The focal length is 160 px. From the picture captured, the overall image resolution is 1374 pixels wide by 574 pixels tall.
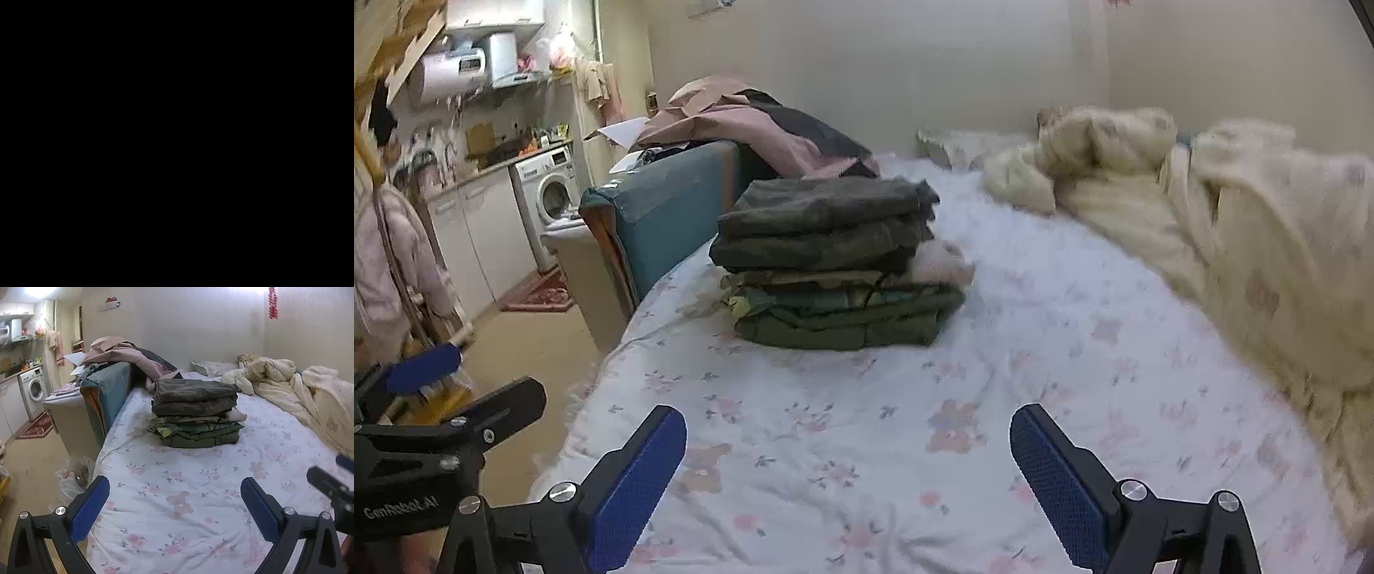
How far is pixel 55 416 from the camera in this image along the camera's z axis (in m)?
0.64

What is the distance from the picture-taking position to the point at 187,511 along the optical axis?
0.952ft

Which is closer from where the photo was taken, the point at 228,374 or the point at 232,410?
the point at 232,410

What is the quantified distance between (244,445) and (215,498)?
242mm

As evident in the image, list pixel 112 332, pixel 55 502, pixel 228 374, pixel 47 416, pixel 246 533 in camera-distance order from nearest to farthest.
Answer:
pixel 246 533
pixel 55 502
pixel 228 374
pixel 112 332
pixel 47 416

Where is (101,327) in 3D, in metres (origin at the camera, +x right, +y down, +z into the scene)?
(-0.756, -1.058, 1.185)

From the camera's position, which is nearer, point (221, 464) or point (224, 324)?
point (221, 464)

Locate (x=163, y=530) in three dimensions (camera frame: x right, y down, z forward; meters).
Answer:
(-0.025, 0.189, 0.246)

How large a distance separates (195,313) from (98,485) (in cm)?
170.6

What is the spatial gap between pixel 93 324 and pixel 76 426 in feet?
4.02

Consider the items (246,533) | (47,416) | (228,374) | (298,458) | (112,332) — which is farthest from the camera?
(47,416)

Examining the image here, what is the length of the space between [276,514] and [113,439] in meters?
0.49

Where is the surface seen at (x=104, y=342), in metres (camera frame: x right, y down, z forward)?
(-0.641, -0.801, 1.120)

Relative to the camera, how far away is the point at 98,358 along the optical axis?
0.81 meters

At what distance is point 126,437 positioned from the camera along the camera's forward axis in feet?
1.59

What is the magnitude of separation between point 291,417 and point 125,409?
2.658 feet

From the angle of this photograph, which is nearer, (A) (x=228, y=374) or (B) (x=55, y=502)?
(B) (x=55, y=502)

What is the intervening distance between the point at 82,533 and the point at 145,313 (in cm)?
168.3

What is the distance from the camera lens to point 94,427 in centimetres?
48.2

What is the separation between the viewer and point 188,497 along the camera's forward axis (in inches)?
12.60

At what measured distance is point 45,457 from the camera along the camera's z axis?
1.03 meters

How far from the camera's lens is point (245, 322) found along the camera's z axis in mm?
1309

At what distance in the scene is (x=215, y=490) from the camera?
13.29 inches
